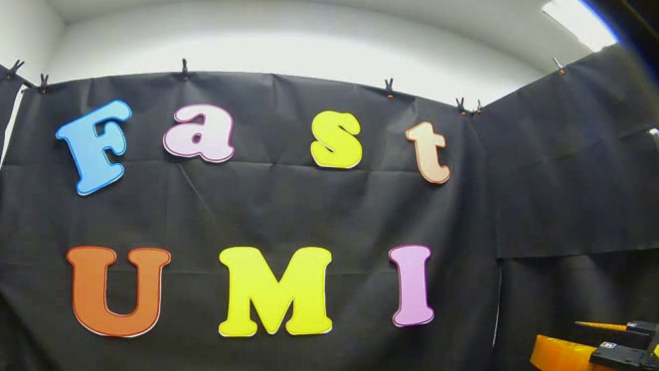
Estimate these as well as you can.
Looking through the camera, pixel (445, 291) is about 40 inches away.
Looking through the camera, pixel (135, 166) is about 33 inches away.
Looking through the camera, pixel (196, 146) is about 36 inches away.
